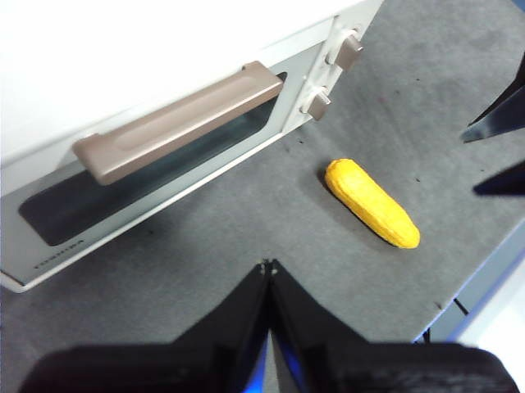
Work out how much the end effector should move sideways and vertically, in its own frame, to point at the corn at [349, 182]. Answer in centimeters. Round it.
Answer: The alignment correction needed for the corn at [349, 182] in the tool frame is 9 centimeters right and 6 centimeters down.
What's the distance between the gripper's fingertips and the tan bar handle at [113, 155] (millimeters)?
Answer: Measured at the fingertips, my distance to the tan bar handle at [113, 155] is 127 millimeters.
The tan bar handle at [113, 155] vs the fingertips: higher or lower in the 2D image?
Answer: In the 2D image, the tan bar handle at [113, 155] appears higher than the fingertips.
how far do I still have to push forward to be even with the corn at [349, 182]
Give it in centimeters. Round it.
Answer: The along-axis distance from the fingertips to the corn at [349, 182] works out to 31 centimeters.
